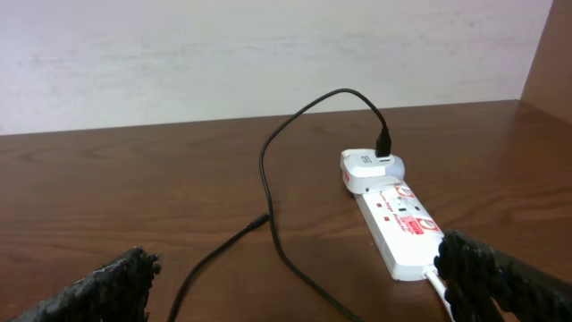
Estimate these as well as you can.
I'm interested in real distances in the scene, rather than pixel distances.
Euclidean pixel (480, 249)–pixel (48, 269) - 37.8 cm.
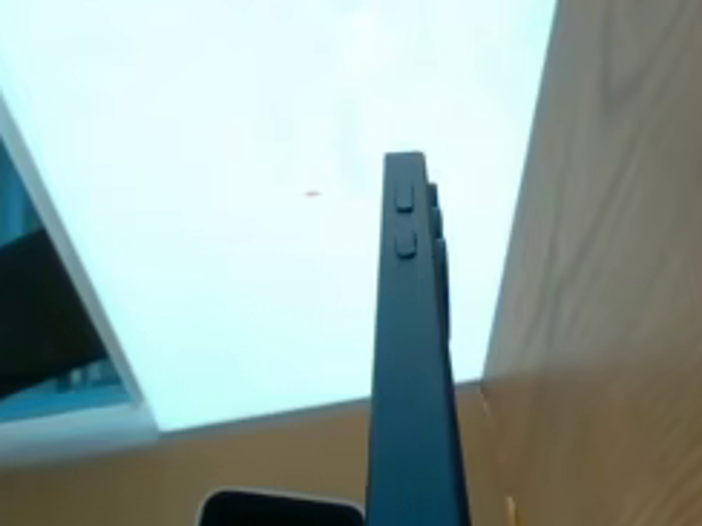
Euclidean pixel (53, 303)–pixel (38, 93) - 28.2 cm.
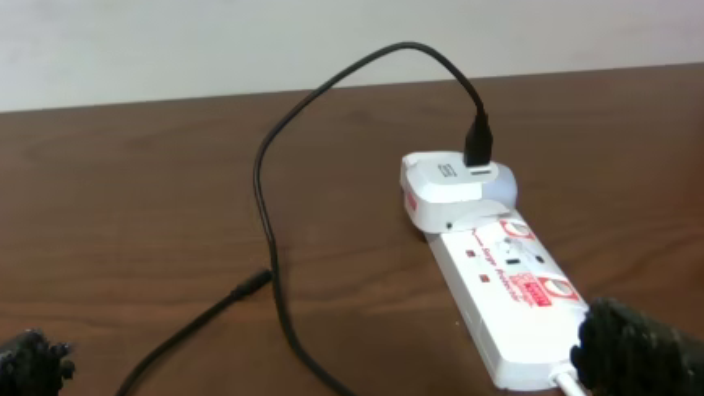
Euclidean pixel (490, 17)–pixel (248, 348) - 46.4 cm.
